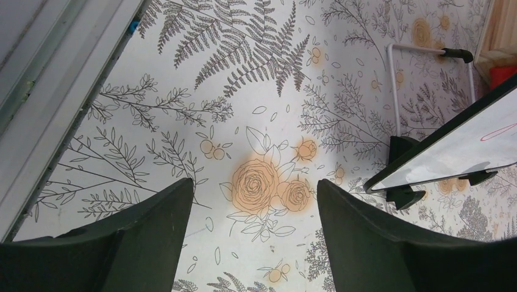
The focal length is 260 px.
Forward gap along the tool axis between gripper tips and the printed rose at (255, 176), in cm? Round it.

about 3 cm

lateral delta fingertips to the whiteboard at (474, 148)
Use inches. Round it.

7 in right

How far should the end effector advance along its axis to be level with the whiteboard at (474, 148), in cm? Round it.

about 6 cm

